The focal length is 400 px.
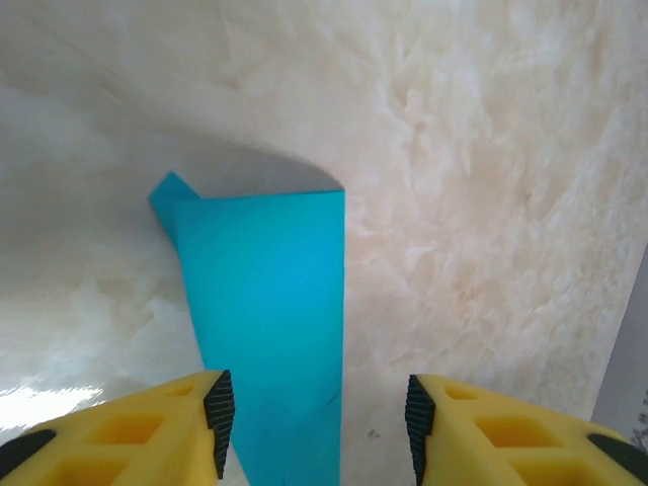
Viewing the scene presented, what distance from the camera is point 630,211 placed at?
45.2cm

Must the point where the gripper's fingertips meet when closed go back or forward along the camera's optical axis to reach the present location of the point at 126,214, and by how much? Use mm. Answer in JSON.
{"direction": "forward", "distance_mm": 28}

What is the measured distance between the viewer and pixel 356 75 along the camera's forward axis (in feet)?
0.542

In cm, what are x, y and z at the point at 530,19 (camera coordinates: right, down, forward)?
(12.7, -13.6, 23.6)

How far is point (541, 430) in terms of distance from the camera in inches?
2.62

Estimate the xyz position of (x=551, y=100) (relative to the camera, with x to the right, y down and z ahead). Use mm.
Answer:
(163, -102, 275)

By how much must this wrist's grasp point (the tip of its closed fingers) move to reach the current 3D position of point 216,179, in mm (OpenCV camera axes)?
(-36, -57, 44)

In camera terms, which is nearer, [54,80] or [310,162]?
[54,80]

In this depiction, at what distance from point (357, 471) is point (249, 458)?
0.281 ft

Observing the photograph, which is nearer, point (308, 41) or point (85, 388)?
point (85, 388)

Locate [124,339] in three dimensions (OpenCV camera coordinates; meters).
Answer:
(-0.064, 0.031, 0.130)

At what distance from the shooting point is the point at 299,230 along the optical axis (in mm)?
164

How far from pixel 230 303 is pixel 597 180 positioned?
0.372m

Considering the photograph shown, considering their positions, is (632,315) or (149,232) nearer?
(149,232)

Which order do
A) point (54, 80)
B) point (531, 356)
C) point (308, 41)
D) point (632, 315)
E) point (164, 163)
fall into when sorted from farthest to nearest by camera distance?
point (632, 315) → point (531, 356) → point (308, 41) → point (164, 163) → point (54, 80)

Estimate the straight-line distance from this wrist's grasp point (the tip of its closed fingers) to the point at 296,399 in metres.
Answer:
0.095

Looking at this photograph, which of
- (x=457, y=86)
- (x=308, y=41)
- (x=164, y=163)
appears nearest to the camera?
(x=164, y=163)

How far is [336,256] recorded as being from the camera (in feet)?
0.592

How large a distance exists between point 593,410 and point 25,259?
75.4cm

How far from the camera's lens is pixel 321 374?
0.189 metres

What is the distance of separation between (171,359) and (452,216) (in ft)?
0.552

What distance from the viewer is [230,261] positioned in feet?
0.485

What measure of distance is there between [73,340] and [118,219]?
0.040 metres

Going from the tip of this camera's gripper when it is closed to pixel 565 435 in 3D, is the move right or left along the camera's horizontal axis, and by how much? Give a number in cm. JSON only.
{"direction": "right", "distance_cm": 3.9}

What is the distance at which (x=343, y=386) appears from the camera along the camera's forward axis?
0.671 feet

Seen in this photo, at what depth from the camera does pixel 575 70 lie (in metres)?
0.288

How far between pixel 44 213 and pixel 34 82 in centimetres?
3.4
